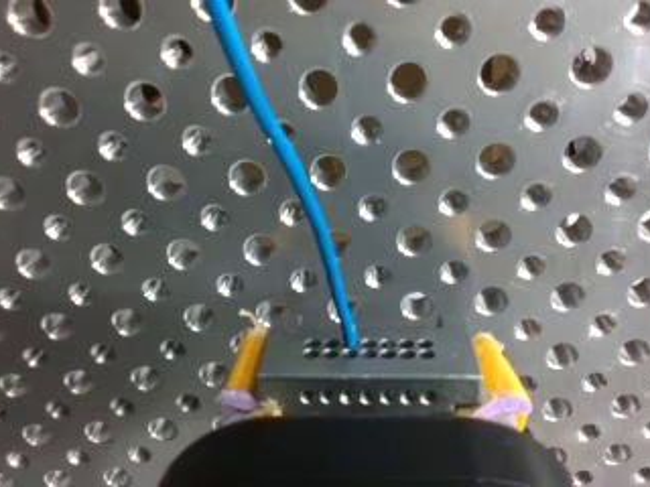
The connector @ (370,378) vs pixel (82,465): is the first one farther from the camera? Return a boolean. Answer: False
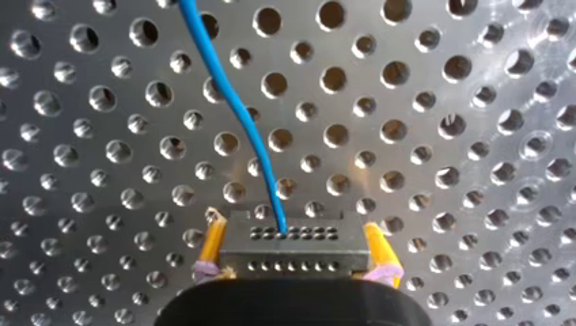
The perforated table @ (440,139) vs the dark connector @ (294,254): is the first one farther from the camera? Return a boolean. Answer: True
